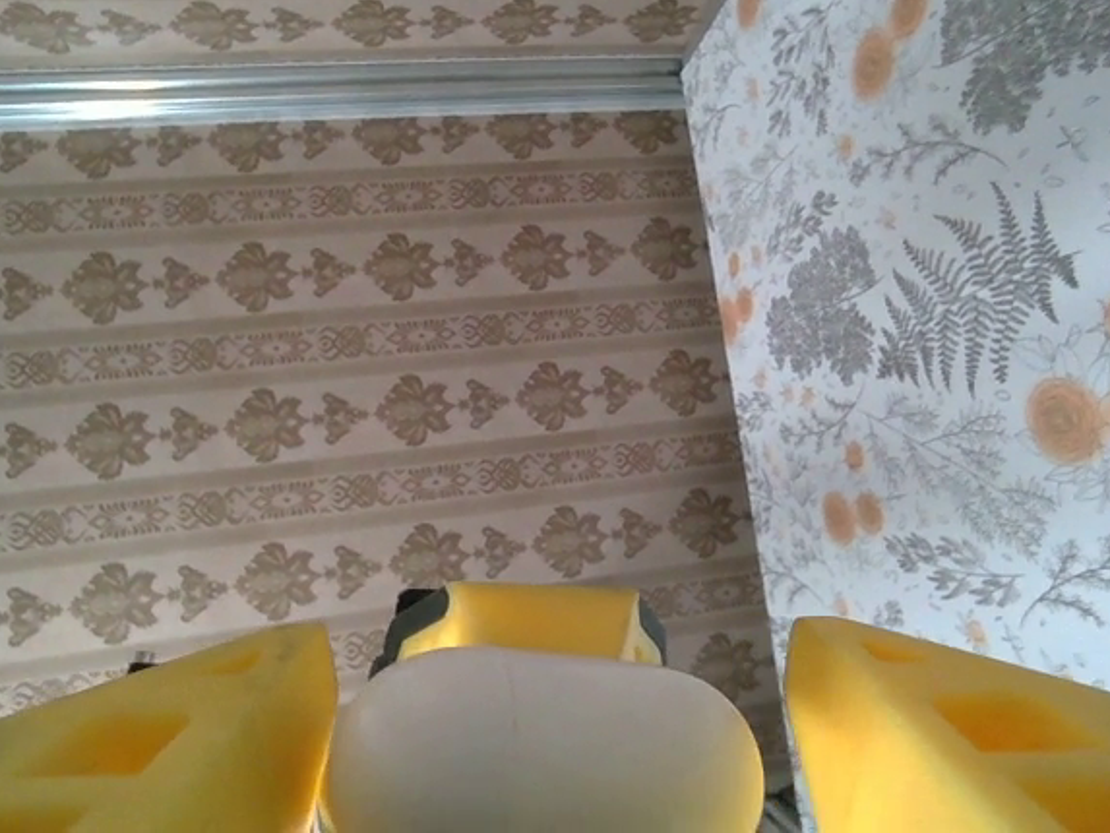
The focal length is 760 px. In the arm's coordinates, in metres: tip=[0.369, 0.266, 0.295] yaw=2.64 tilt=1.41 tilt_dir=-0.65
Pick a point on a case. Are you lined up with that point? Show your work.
Case: pixel (545, 746)
Spot straight below the gripper: (561, 655)
Error right in the picture ≈ 0.013 m, after correcting for the viewing angle (in raw pixels, the point is left of the landing spot)
Error up in the picture ≈ -0.002 m
Picture right, in the arm's axes = (cos(yaw), sin(yaw)) = (cos(2.64), sin(2.64)) = (-0.877, 0.481)
Picture up, in the arm's axes = (-sin(yaw), cos(yaw)) = (-0.481, -0.877)
Move = error right × picture right + error up × picture up = 0.013 × (-0.877, 0.481) + (-0.002) × (-0.481, -0.877) = (-0.010, 0.008) m
Goal = tip + move = (0.369, 0.266) + (-0.010, 0.008) = (0.359, 0.274) m
Distance to move = √((-0.010)² + 0.008²) = 0.013 m
Lined up (within 0.02 m)? 0.013 < 0.02, so yes
